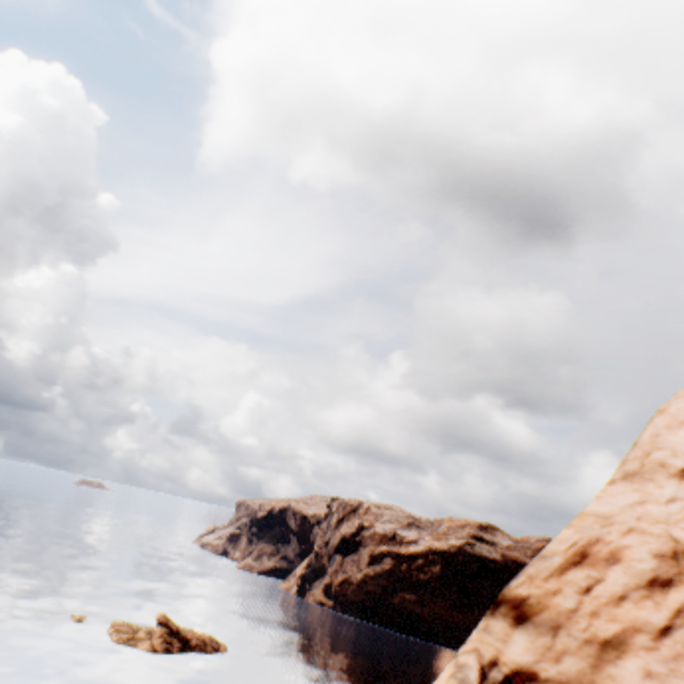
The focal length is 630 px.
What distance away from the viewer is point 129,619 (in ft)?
191

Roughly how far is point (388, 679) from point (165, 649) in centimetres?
2124

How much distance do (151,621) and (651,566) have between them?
44.6m

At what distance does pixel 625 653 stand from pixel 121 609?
4681cm

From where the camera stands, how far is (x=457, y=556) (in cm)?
8094

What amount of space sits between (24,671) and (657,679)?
115 feet

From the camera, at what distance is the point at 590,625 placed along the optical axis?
33948mm

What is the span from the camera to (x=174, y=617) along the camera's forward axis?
63.5 m

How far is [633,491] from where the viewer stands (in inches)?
1498

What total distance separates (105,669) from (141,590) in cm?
3184

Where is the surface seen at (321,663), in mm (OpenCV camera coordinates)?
(-2608, 28930, 59964)

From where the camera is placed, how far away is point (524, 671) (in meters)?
33.9

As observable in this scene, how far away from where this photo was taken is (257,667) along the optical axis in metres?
53.3

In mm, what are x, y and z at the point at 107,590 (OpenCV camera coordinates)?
(-26399, 27047, 68883)

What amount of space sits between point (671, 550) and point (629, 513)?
2.90 metres

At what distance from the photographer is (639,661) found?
3155 cm

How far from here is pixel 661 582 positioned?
33.6 metres

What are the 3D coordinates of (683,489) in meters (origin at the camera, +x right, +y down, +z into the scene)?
(17.38, 7.50, 36.38)
